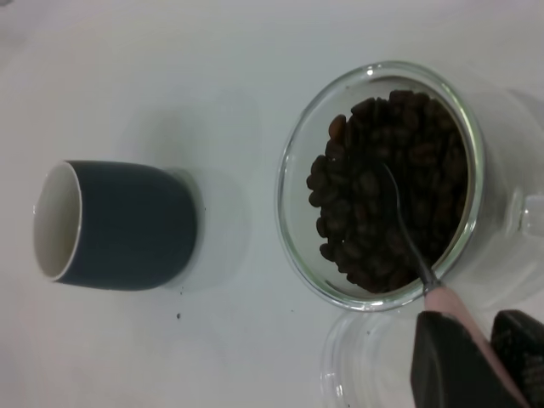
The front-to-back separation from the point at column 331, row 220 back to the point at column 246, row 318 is 5.4 inches.
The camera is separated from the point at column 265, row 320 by 12.7 inches.
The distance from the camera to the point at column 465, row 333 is 4.3 inches.
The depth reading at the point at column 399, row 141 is 7.2 inches.
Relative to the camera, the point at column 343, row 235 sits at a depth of 7.7 inches.
